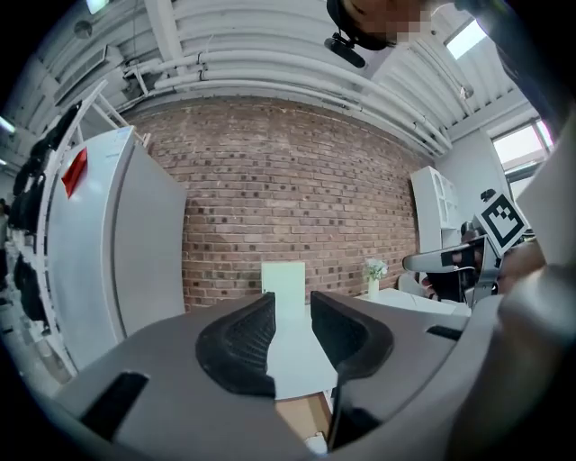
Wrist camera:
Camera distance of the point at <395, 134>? approximately 132.5 cm
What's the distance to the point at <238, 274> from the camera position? approximately 78.9 cm
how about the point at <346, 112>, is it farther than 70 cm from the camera yes
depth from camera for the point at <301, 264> approximately 75.4 cm
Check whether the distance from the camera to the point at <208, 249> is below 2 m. yes
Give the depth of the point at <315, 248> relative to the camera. approximately 91.6 cm
